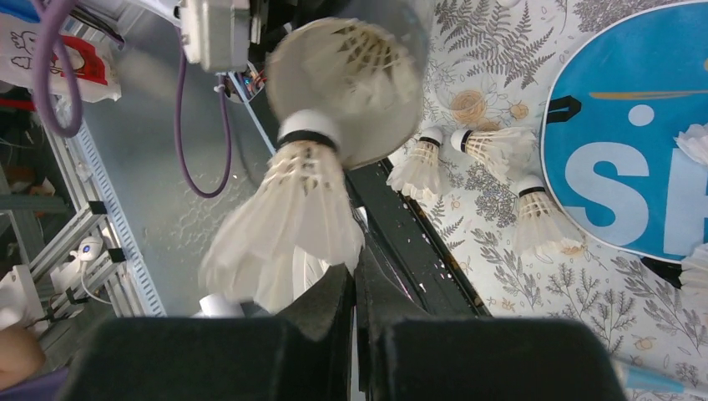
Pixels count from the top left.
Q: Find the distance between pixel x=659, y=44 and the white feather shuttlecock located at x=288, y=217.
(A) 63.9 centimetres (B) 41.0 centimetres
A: B
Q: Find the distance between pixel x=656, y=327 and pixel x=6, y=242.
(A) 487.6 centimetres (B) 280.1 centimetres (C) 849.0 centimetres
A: B
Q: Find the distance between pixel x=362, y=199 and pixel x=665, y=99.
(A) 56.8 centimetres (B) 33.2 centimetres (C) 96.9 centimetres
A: B
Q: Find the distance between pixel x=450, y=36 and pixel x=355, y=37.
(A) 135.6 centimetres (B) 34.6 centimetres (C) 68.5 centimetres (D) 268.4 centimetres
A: B
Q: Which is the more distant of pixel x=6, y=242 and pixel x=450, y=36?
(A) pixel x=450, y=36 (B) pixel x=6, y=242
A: B
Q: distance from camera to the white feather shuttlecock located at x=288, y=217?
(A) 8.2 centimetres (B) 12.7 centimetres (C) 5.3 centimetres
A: B
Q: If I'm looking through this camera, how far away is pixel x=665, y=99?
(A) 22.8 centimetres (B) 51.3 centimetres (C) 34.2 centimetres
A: C
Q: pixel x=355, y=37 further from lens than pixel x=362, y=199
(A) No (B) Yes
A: A
